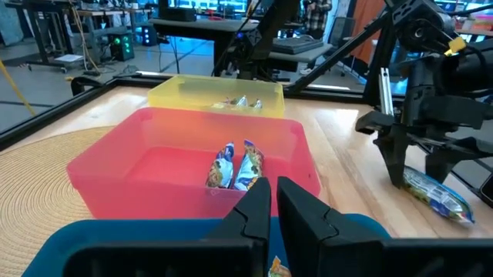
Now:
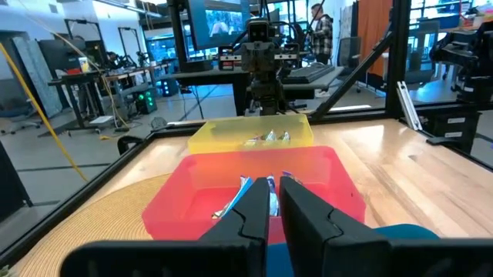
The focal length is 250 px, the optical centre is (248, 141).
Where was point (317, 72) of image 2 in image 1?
[304, 45]
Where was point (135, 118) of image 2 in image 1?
[108, 63]
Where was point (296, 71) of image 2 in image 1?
[283, 40]
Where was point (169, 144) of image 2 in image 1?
[131, 93]
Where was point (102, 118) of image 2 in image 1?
[69, 57]
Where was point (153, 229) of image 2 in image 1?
[82, 184]
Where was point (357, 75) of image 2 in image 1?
[342, 53]
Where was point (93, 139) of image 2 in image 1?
[57, 78]
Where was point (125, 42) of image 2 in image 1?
out of view
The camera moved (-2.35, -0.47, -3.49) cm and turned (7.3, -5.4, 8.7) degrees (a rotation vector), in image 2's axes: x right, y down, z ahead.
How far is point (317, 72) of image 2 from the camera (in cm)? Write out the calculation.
Match in image 1: (304, 45)
Lens distortion: small
With the camera's turn undone = (304, 45) rotated by (-7.3, 5.4, -8.7) degrees = (314, 69)
Disparity in x = 314 - 317 = -3 px, too small to triangulate
Depth ≈ 116.5 cm
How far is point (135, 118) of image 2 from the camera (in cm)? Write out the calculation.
Match in image 1: (108, 63)
Lens distortion: small
With the camera's turn undone = (108, 63) rotated by (-7.3, 5.4, -8.7) degrees = (133, 118)
Disparity in x = 133 - 135 = -2 px, too small to triangulate
Depth ≈ 421.1 cm
